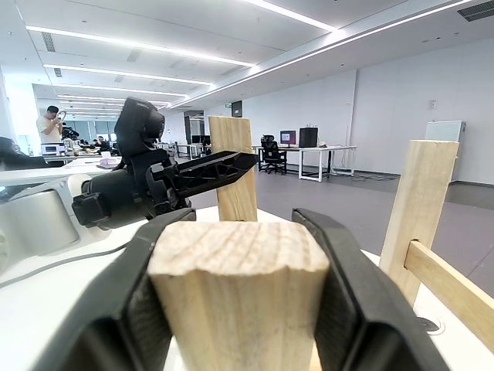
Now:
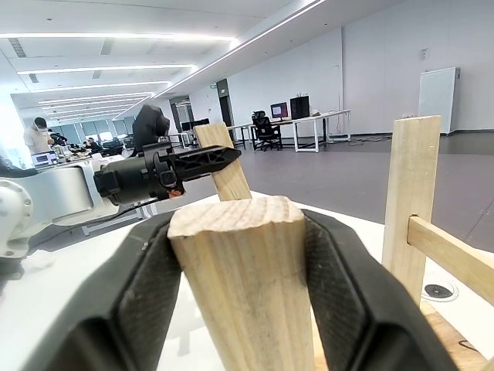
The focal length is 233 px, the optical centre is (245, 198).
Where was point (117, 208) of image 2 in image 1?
moved
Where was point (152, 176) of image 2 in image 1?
moved
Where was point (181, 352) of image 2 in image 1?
hidden
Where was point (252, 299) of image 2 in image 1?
moved
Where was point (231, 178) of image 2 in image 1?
moved
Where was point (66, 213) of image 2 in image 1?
moved
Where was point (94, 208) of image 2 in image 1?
moved
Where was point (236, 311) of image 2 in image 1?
moved
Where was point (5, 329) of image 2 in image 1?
out of view
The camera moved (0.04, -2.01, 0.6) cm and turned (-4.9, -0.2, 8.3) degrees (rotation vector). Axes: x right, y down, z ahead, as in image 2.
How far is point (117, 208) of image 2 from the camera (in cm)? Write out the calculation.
Match in image 1: it moved, so can't triangulate
Depth ≈ 24.6 cm
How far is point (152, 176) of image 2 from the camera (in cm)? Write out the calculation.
Match in image 1: it moved, so can't triangulate
Depth ≈ 23.8 cm
